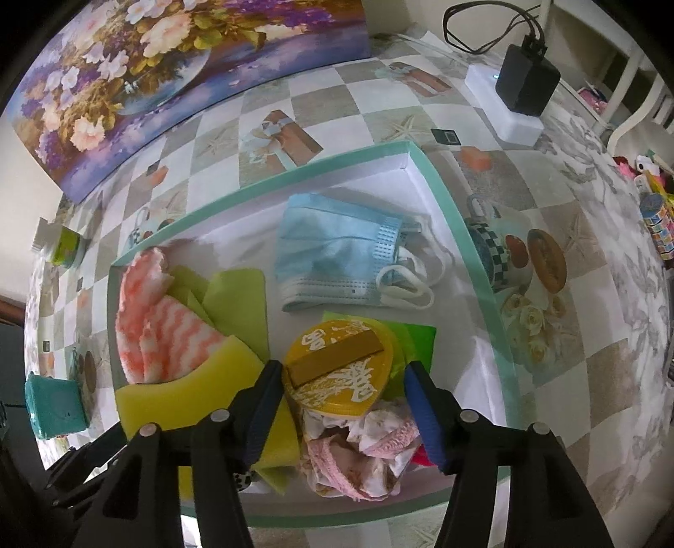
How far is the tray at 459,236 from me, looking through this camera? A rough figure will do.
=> 0.15 m
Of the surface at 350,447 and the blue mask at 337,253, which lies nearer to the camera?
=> The surface at 350,447
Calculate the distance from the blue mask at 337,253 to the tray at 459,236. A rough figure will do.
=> 0.08 m
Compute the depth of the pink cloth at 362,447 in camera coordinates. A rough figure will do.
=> 0.10 m
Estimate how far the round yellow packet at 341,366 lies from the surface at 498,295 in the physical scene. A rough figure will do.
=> 0.12 m
